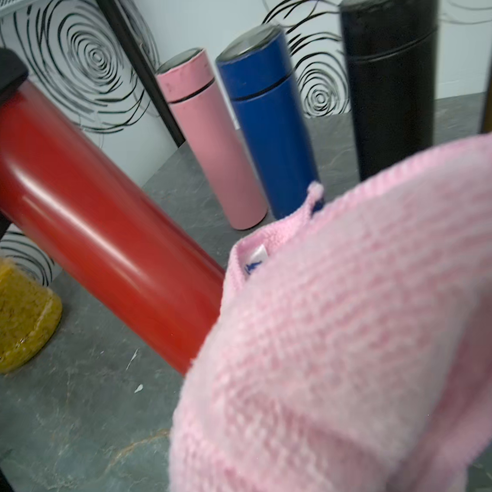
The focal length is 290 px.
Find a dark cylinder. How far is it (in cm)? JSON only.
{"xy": [390, 28], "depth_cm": 18.4}
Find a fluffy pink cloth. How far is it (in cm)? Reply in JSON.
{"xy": [416, 245], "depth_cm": 4.5}
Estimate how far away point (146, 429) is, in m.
0.301
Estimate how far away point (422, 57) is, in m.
0.196
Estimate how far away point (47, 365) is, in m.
0.422
